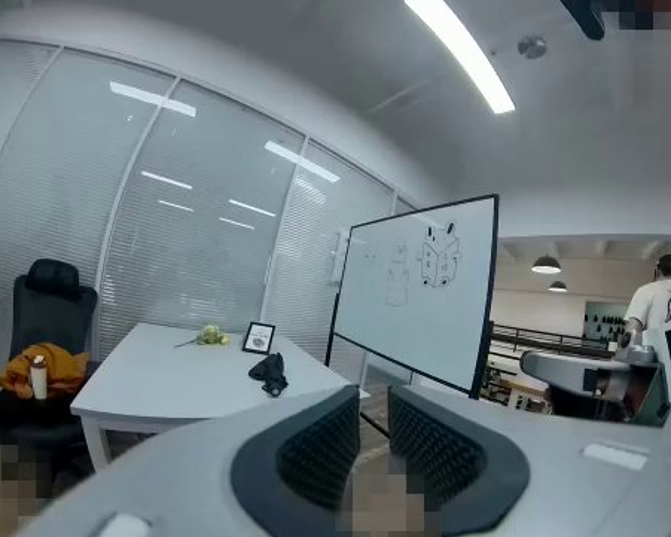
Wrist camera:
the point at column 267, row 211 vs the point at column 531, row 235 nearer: the point at column 267, row 211
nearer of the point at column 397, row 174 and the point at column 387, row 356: the point at column 387, row 356
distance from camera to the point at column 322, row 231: 1.97 metres
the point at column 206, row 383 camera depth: 0.77 metres
